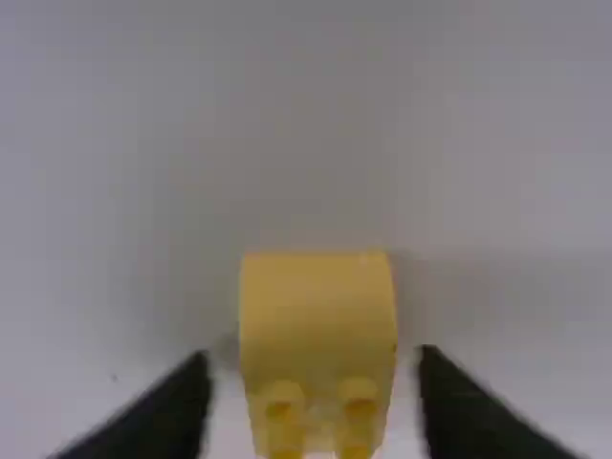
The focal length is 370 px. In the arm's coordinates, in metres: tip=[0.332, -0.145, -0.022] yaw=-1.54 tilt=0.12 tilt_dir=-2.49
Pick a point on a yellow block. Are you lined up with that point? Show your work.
Yellow block: at (317, 319)
Going straight down, the gripper lands at: (316, 368)
Error right in the picture ≈ 0.000 m
Error up in the picture ≈ 0.026 m
Picture right, in the arm's axes = (cos(yaw), sin(yaw)) = (cos(-1.54), sin(-1.54)) = (0.031, -1.000)
Picture up, in the arm's axes = (-sin(yaw), cos(yaw)) = (1.000, 0.031)
Move = error right · picture right + error up · picture up = 0.000 · (0.031, -1.000) + 0.026 · (1.000, 0.031) = (0.026, 0.001) m
New position = tip + move = (0.332, -0.145) + (0.026, 0.001) = (0.358, -0.144) m
Length of the move = √(0.026² + 0.001²) = 0.026 m
Lined up (within 0.02 m)? 0.026 ≥ 0.02, so no
